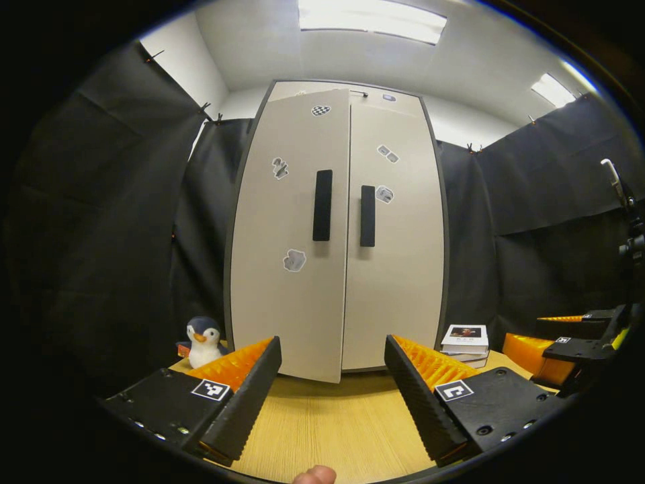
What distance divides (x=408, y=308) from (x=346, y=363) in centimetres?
17.6

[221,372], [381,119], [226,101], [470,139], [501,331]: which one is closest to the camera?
[221,372]

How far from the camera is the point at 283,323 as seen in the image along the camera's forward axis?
0.373 metres

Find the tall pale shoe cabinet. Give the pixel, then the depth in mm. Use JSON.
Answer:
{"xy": [393, 283], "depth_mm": 389}

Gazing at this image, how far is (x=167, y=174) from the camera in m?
0.752

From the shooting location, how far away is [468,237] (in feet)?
3.220

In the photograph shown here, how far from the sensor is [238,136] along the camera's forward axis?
1.030m

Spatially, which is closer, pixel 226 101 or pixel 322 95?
pixel 322 95

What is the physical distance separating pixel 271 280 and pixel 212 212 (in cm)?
73.7

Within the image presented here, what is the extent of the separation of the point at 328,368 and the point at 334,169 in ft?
1.422

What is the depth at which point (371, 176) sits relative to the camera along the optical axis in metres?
0.417

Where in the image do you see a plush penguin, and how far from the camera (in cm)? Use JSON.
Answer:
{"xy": [203, 338], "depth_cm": 47.1}

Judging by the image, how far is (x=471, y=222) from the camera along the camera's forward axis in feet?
3.242

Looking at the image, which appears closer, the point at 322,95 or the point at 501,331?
the point at 322,95

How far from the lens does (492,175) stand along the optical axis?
921 millimetres

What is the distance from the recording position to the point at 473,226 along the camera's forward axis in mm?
984

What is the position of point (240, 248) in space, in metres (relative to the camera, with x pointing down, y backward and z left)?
(0.014, -0.410, 0.166)

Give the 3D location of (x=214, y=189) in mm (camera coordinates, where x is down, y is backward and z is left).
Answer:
(-298, -952, 544)

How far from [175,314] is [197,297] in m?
0.153
